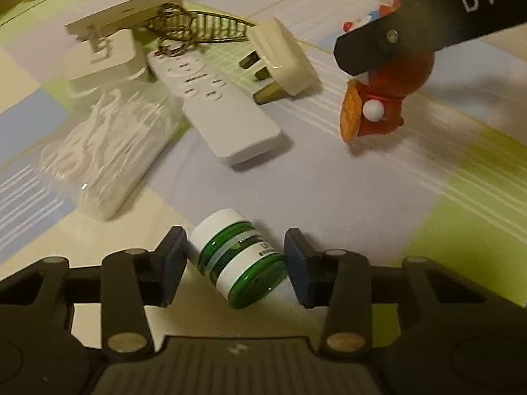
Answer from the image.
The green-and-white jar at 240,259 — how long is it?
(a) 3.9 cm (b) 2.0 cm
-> (a) 3.9 cm
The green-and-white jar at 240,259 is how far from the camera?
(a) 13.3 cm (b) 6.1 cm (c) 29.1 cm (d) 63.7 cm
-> (a) 13.3 cm
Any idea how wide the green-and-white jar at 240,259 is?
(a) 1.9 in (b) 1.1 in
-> (b) 1.1 in
